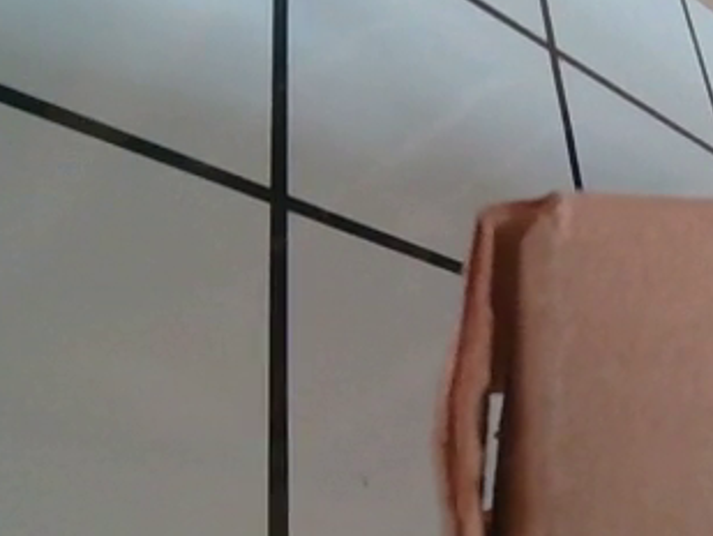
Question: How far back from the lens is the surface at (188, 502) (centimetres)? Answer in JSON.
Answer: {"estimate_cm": 14.5}

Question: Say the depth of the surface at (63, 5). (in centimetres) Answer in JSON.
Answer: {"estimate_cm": 17.9}

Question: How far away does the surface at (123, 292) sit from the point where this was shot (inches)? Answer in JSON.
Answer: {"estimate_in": 6.2}

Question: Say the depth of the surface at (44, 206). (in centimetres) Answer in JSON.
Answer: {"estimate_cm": 15.6}

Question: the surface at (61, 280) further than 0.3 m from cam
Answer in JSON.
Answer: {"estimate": false}

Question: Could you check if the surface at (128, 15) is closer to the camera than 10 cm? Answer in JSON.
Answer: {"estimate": false}

